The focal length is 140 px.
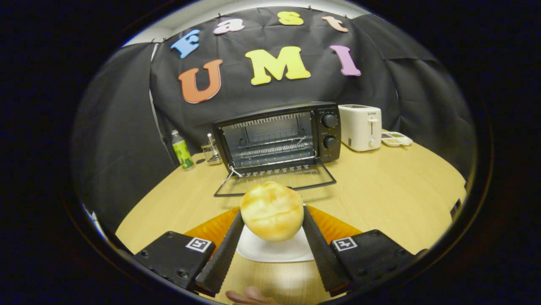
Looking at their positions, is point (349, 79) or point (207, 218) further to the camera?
point (349, 79)

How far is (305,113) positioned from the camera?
0.310 metres

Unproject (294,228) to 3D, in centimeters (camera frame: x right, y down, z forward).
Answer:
(1.9, 7.2, 10.7)

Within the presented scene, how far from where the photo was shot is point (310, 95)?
0.669 metres

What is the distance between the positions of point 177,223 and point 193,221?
2.12 inches

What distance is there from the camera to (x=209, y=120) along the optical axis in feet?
2.354

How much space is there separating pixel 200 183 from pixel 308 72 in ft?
2.660

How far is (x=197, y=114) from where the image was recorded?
0.701 m

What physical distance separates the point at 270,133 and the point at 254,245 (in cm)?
46.2

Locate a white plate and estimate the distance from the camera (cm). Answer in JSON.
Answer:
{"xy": [274, 249], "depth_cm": 15.9}

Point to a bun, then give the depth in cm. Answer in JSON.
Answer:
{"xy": [272, 210], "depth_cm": 11.2}

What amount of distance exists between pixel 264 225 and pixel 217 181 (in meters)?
0.352

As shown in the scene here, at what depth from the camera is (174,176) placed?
0.533 metres

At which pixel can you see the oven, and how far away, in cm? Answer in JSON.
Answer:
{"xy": [279, 133], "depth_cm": 54.7}

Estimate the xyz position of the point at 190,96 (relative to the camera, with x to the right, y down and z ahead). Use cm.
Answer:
(-50.4, -42.8, 65.8)

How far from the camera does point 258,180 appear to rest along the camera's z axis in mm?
379

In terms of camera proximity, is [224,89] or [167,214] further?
[224,89]

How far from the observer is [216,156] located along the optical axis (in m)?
0.533

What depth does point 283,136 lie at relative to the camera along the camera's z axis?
55.0 centimetres

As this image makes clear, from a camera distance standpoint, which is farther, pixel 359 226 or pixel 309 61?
pixel 309 61
